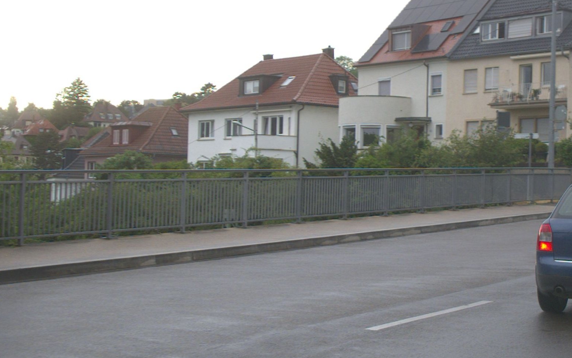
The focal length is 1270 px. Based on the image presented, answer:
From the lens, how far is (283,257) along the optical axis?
20.5 meters

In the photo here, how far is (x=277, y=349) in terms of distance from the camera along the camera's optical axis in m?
10.1

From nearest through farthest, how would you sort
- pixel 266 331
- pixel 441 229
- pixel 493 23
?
pixel 266 331 < pixel 441 229 < pixel 493 23

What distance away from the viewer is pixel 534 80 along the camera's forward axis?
69098 millimetres

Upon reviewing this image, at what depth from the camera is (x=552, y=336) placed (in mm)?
11624

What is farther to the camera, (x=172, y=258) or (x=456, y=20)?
(x=456, y=20)

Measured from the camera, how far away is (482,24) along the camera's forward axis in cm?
7433

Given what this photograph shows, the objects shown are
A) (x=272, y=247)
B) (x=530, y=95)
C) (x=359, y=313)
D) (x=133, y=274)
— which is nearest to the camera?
(x=359, y=313)

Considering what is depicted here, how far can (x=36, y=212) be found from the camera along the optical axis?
20.4 metres

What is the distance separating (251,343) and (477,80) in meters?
63.1

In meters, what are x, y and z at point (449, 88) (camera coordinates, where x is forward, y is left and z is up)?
(74.33, -9.60, 5.26)

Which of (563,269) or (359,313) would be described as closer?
(563,269)

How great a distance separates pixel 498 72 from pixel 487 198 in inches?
1361

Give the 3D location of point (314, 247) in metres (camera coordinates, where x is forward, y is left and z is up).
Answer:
(22.50, -0.50, -1.22)

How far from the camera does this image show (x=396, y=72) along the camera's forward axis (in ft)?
256

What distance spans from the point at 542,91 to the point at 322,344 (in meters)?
58.1

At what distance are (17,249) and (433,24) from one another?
6060 centimetres

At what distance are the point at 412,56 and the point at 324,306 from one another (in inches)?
2524

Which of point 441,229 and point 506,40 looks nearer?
point 441,229

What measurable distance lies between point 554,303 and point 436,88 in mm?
63262

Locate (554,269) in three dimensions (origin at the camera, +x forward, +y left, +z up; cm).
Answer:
(1189, -252, -85)

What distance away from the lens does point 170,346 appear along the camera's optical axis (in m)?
10.3

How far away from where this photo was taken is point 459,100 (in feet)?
240
